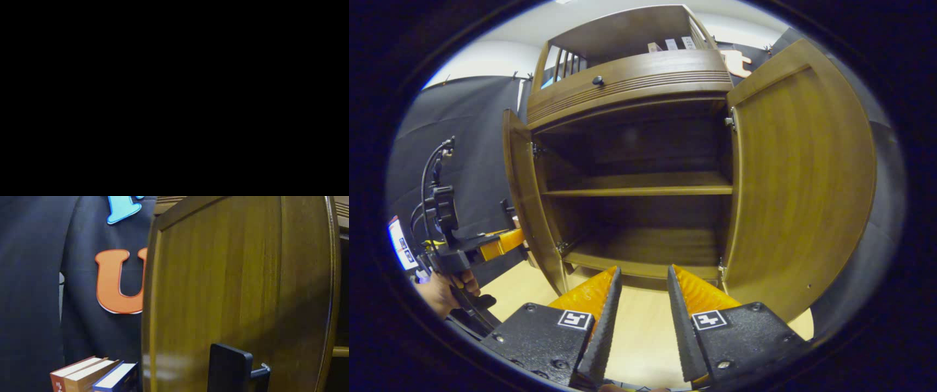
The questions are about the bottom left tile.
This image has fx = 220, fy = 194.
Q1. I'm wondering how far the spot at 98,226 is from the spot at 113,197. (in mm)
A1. 189 mm.

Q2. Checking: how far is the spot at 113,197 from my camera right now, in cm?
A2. 92.6 cm.

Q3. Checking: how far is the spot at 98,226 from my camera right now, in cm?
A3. 91.0 cm.

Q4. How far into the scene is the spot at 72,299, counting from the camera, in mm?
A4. 870 mm.

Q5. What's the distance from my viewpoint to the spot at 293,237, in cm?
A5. 12.6 cm.

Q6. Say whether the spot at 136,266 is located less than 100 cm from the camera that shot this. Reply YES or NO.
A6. YES.

